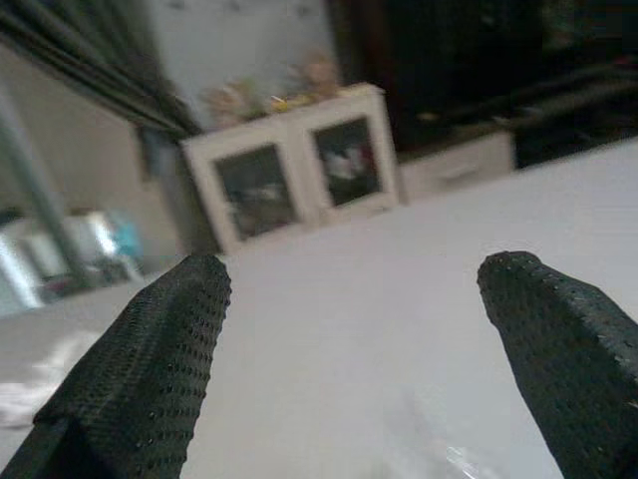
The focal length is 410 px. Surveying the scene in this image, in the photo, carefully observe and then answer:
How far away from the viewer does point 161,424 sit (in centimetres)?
6.6

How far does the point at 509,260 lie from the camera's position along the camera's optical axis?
9.1cm

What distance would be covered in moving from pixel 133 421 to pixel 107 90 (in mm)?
1326

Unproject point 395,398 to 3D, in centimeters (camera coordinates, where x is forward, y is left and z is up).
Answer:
(28.9, -5.1, -11.5)

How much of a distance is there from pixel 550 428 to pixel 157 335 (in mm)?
73

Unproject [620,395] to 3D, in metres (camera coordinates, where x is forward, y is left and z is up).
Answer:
(0.059, -0.044, -0.023)

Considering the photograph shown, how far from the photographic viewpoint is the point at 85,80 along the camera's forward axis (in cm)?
112.8

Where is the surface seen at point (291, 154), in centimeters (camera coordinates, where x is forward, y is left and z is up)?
(117.4, 9.4, 24.3)

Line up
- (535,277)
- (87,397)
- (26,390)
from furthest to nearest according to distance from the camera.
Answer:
(26,390) > (535,277) > (87,397)

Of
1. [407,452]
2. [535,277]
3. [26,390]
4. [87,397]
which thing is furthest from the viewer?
[26,390]

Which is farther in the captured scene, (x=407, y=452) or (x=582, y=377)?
(x=407, y=452)

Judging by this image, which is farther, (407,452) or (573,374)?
(407,452)

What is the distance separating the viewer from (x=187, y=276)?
3.27 inches

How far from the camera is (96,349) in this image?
64mm

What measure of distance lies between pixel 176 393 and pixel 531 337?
69 mm

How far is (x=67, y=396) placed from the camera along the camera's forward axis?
5.7 cm

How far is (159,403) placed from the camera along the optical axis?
0.07 meters

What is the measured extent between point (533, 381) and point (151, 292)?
78 mm

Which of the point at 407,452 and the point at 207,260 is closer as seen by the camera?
the point at 207,260

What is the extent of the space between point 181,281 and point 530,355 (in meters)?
0.07

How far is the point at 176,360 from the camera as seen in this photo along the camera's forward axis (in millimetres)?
71

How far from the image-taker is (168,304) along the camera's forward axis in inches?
2.82
